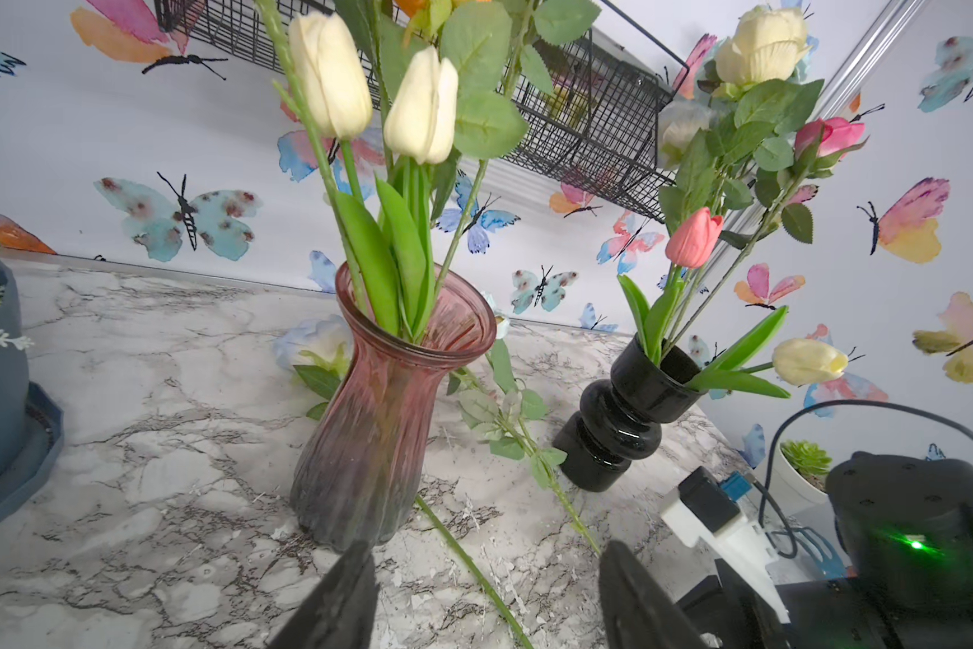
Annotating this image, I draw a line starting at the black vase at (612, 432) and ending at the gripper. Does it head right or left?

Left.

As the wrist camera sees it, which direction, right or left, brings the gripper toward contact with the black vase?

Right.

